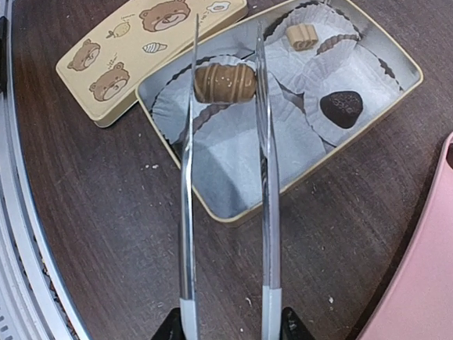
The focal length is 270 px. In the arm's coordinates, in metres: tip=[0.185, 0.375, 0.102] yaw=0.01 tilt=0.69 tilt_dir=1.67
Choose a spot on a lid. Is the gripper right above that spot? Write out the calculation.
Lid: pixel (102, 70)
Where the gripper would land: (242, 288)
Gap right in the image: about -0.126 m
Gap up in the image: about 0.187 m
Image right, in the arm's axes = (cos(yaw), sin(yaw)) = (cos(0.01), sin(0.01)) = (1.000, 0.010)
Image up, in the arm's axes = (-sin(yaw), cos(yaw)) = (-0.010, 1.000)
Move = gap right * image right + gap up * image up = -0.126 * (1.000, 0.010) + 0.187 * (-0.010, 1.000) = (-0.128, 0.186) m
Goal = tip + move = (0.185, 0.375) + (-0.128, 0.186) = (0.057, 0.561) m
Distance to move = sqrt((-0.128)^2 + 0.186^2) = 0.226 m
Lined up (within 0.02 m)? 0.226 >= 0.02, so no
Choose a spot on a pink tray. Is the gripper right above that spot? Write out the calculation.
Pink tray: pixel (422, 324)
Where the gripper would land: (242, 288)
Gap right in the image: about 0.149 m
Gap up in the image: about -0.050 m
Image right, in the arm's axes = (cos(yaw), sin(yaw)) = (cos(0.01), sin(0.01)) = (1.000, 0.010)
Image up, in the arm's axes = (-sin(yaw), cos(yaw)) = (-0.010, 1.000)
Move = gap right * image right + gap up * image up = 0.149 * (1.000, 0.010) + (-0.050) * (-0.010, 1.000) = (0.149, -0.049) m
Goal = tip + move = (0.185, 0.375) + (0.149, -0.049) = (0.334, 0.326) m
Distance to move = sqrt(0.149^2 + (-0.049)^2) = 0.157 m
Lined up (within 0.02 m)? 0.157 >= 0.02, so no
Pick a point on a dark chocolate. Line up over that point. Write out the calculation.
Dark chocolate: pixel (342, 106)
Where the gripper would land: (242, 288)
Gap right in the image: about 0.080 m
Gap up in the image: about 0.127 m
Image right, in the arm's axes = (cos(yaw), sin(yaw)) = (cos(0.01), sin(0.01)) = (1.000, 0.010)
Image up, in the arm's axes = (-sin(yaw), cos(yaw)) = (-0.010, 1.000)
Move = gap right * image right + gap up * image up = 0.080 * (1.000, 0.010) + 0.127 * (-0.010, 1.000) = (0.079, 0.128) m
Goal = tip + move = (0.185, 0.375) + (0.079, 0.128) = (0.264, 0.503) m
Distance to move = sqrt(0.079^2 + 0.128^2) = 0.150 m
Already lined up (within 0.02 m)? 0.150 >= 0.02, so no
